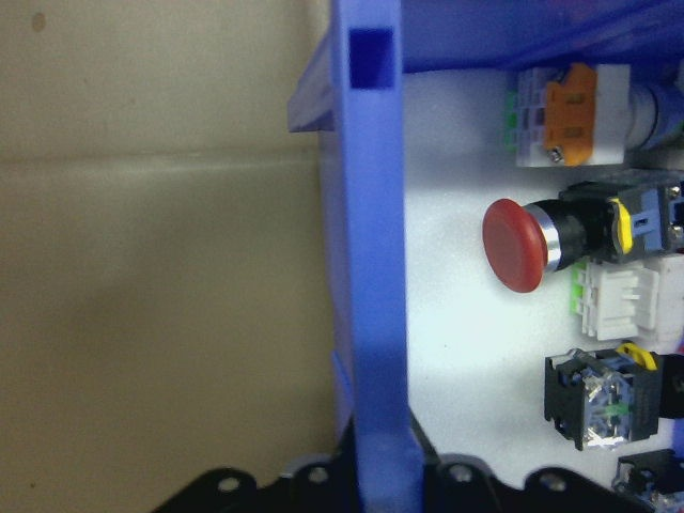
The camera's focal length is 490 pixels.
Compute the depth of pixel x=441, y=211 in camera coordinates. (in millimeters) 213 mm
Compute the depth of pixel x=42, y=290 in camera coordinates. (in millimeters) 283 mm
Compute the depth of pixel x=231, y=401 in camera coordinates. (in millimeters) 301 mm
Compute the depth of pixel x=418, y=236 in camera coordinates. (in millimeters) 214 mm
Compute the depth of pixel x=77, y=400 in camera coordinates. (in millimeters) 294 mm
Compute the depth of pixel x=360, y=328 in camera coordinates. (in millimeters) 89 mm
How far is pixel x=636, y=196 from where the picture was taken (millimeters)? 182 mm
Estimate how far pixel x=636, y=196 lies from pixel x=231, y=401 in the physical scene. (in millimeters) 240 mm
